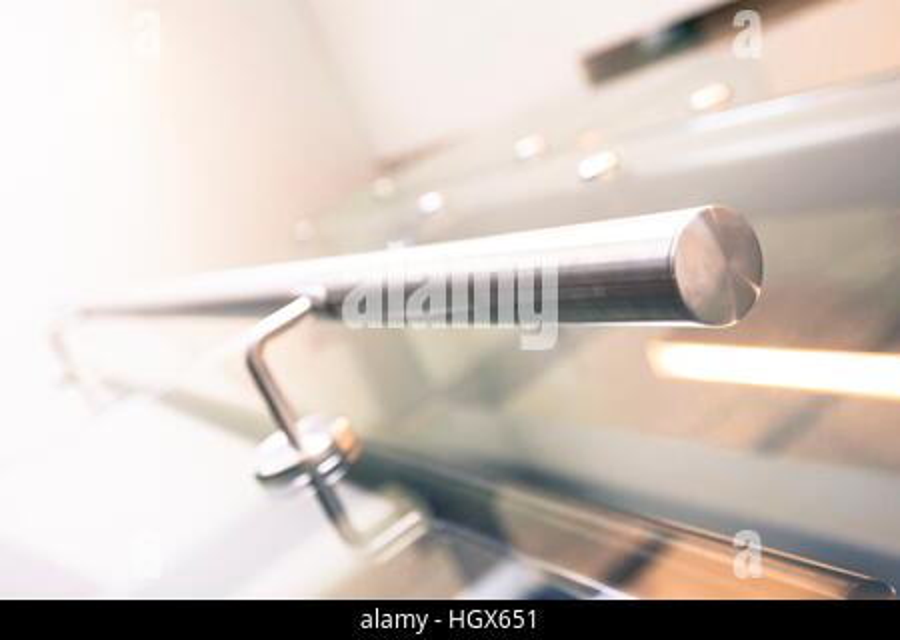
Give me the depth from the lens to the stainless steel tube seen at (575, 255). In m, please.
0.74 m, roughly.
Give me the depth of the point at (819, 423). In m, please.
0.87 m, roughly.
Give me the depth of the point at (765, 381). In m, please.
0.95 m, roughly.
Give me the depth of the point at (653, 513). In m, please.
0.88 m, roughly.
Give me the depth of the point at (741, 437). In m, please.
0.91 m, roughly.
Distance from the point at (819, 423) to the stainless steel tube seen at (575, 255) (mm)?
Roughly 271 mm in a straight line.
